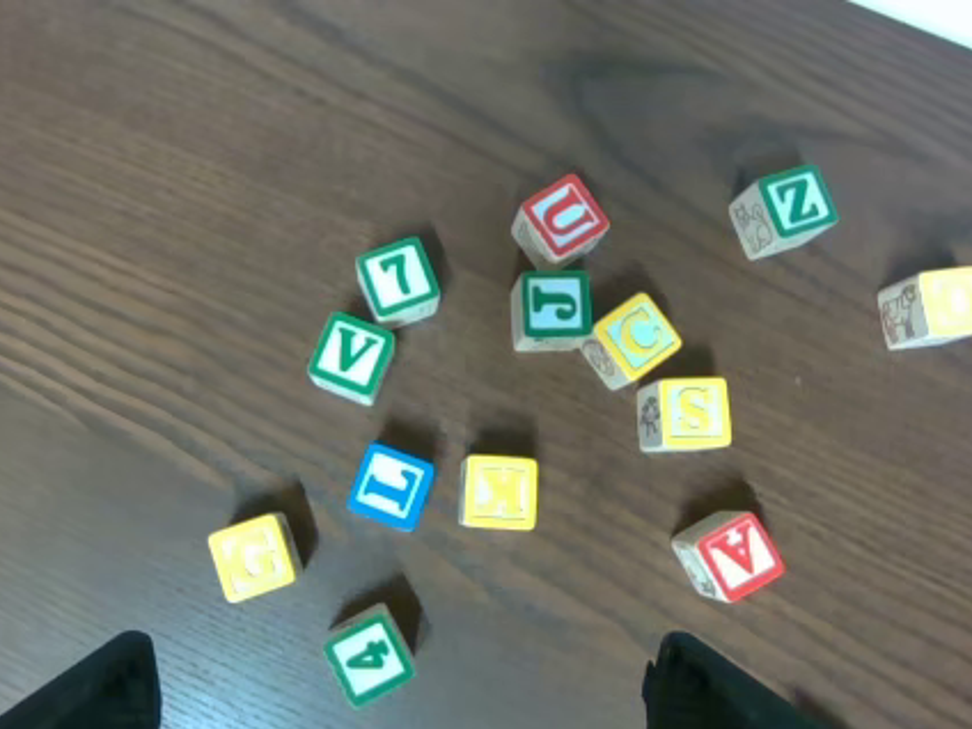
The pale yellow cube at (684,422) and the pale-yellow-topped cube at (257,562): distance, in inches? Approx. 7.5 inches.
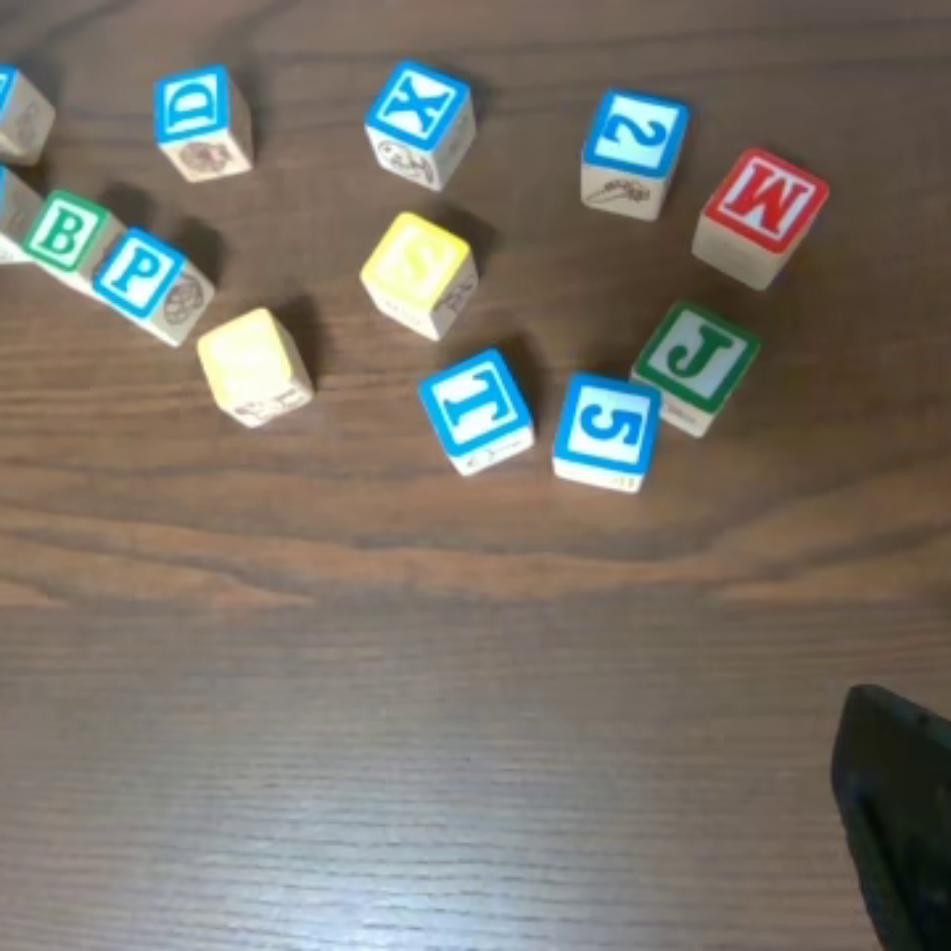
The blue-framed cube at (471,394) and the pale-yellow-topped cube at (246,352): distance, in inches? Approx. 3.3 inches.
